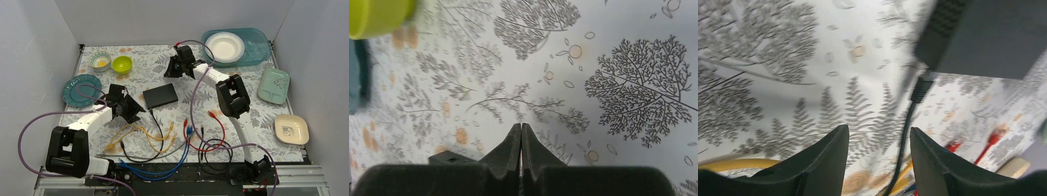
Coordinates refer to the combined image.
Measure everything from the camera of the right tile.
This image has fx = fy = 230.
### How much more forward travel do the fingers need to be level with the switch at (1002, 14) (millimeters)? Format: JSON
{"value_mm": 67}

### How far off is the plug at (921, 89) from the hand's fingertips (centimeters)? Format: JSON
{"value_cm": 5.1}

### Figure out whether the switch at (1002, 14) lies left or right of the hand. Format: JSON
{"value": "right"}

